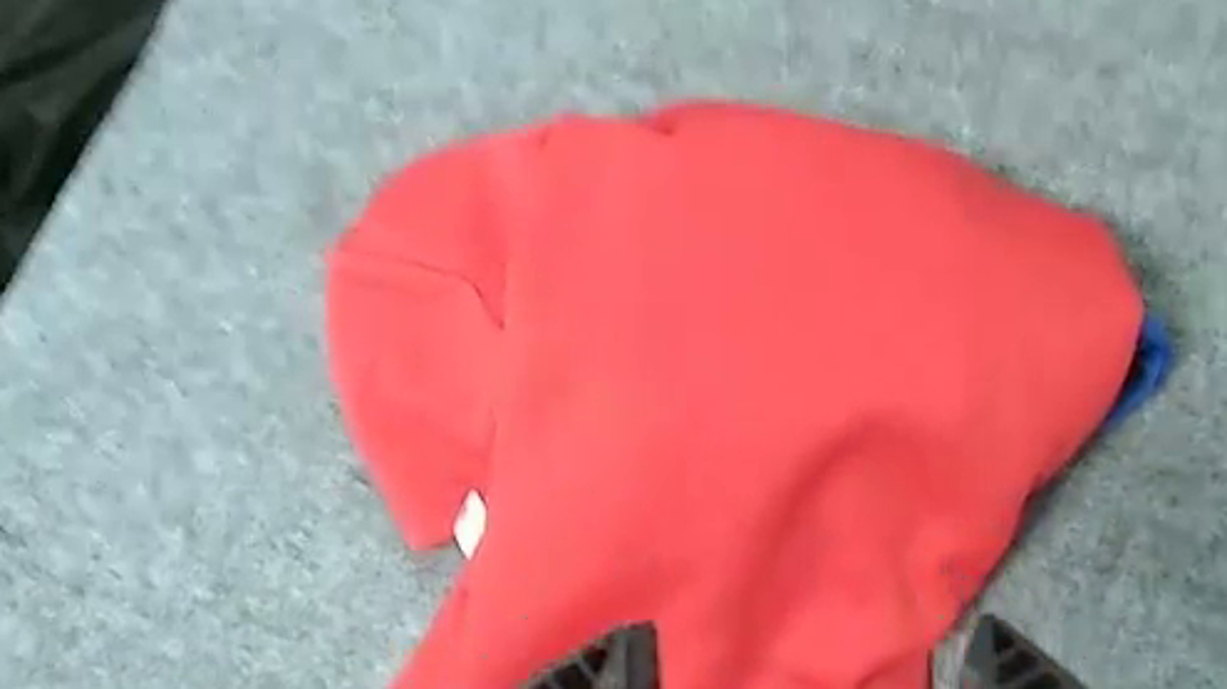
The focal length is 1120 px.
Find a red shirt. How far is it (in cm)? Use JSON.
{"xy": [727, 415], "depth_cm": 26.5}
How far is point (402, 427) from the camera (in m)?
0.323
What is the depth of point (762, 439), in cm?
26.5
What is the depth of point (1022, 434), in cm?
26.4
